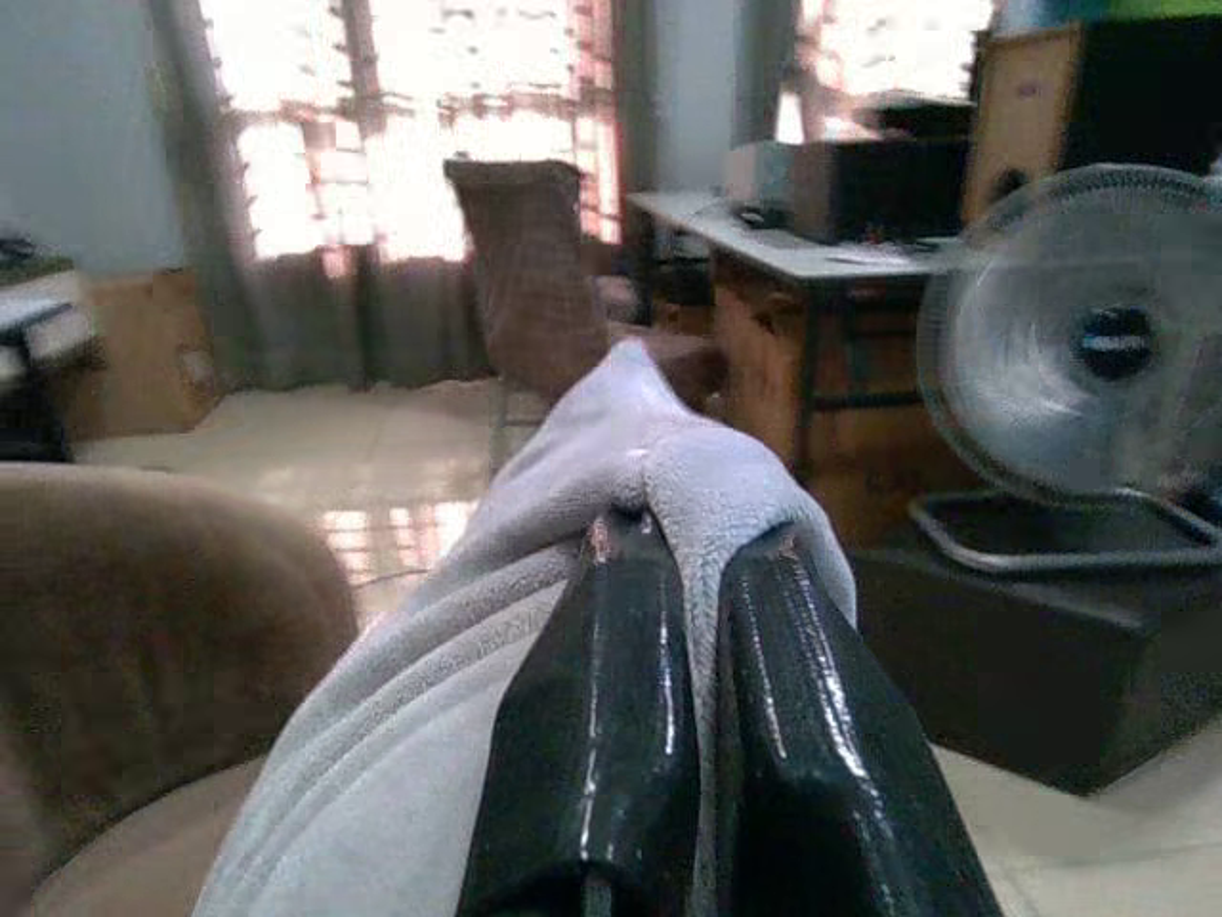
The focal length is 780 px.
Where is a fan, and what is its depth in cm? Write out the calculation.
Position in the image: (1072, 329)
Endpoints: (1066, 172), (1066, 568)
Apparent size = 568 - 172 = 396 px
Physical size ≈ 49.2 cm
Distance = focal length × physical size / apparent size = 780 × 49.2 / 396 = 96.9 cm
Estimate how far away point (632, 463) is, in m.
0.103
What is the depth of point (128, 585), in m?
0.634
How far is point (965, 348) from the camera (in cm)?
99.6
